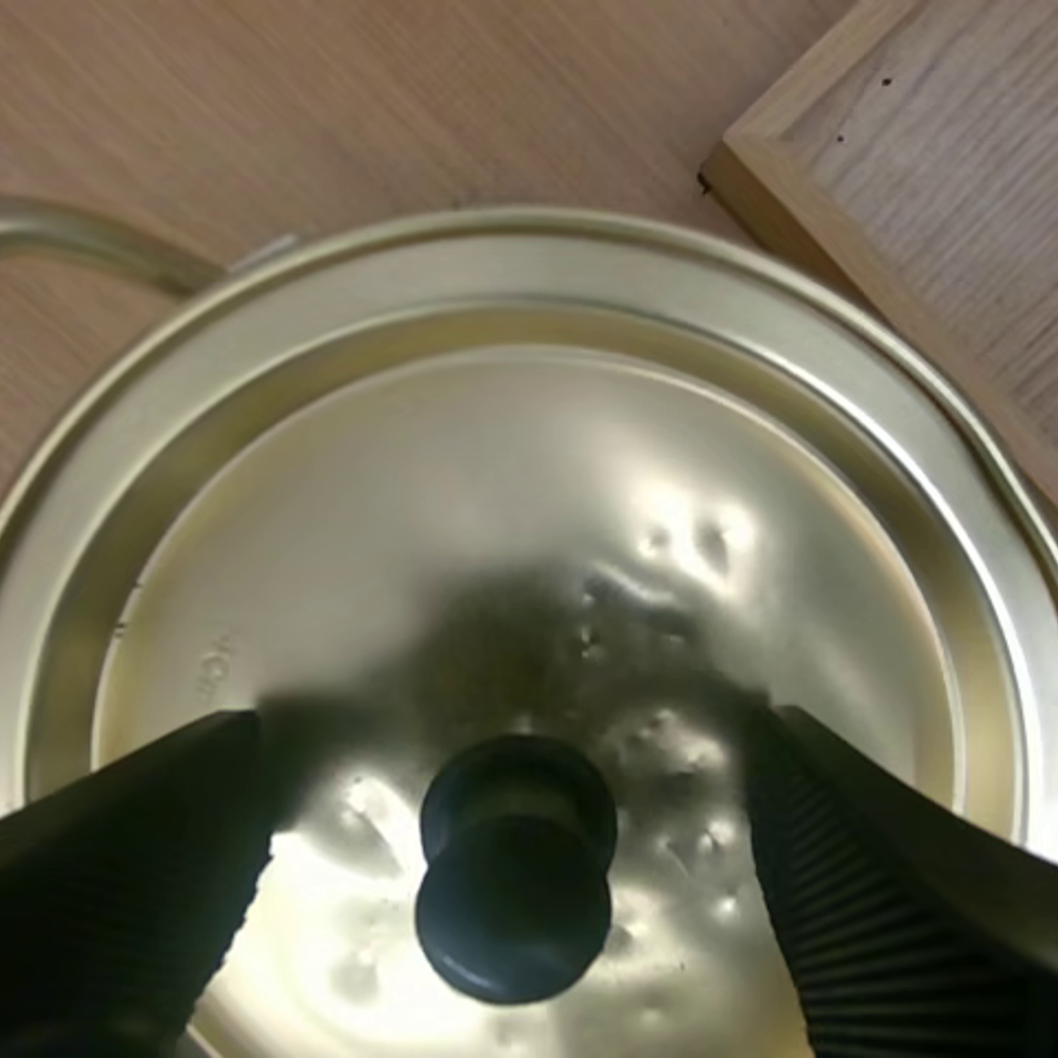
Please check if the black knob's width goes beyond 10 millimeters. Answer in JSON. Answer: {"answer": true}
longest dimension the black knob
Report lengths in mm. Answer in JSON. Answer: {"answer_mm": 34}
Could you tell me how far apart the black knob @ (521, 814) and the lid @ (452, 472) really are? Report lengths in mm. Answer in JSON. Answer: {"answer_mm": 49}
